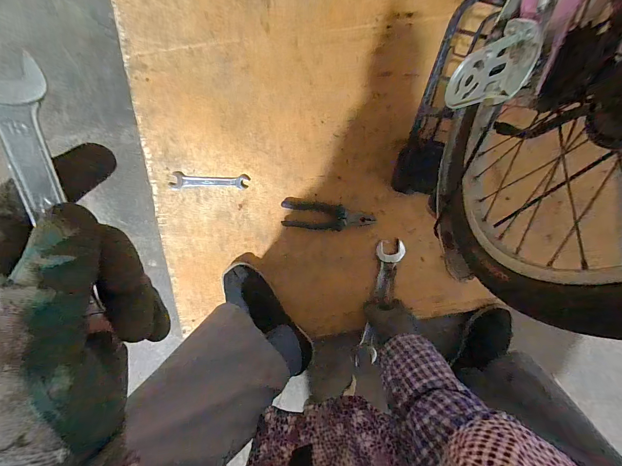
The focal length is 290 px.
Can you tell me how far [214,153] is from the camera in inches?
24.01

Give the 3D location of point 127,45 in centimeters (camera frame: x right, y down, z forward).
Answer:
(-36.1, -37.0, 58.0)

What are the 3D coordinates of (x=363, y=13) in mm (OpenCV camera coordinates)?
(106, -442, 593)

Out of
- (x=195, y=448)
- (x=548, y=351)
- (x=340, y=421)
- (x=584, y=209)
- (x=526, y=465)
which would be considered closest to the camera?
(x=526, y=465)

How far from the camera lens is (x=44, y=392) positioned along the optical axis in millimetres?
112

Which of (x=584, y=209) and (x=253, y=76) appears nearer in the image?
(x=584, y=209)

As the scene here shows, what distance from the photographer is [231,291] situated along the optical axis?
1.956ft

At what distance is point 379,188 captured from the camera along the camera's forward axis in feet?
2.047

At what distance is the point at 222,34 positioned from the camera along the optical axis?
1.919ft

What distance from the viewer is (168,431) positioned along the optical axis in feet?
1.091

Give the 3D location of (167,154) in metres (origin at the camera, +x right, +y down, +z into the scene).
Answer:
(-0.294, -0.161, 0.604)

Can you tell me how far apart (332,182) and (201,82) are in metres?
0.331

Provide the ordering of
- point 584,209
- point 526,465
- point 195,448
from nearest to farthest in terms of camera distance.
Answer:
point 526,465
point 584,209
point 195,448

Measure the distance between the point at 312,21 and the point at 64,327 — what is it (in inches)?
26.35

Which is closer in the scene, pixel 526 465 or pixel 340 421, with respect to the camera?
pixel 526 465

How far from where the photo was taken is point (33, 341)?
0.111 meters

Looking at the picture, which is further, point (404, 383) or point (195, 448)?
point (404, 383)

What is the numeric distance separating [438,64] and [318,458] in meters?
0.700

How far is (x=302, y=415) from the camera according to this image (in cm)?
52.7

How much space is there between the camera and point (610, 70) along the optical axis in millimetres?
282

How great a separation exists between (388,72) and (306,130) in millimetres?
204

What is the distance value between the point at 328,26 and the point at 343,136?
0.721 feet
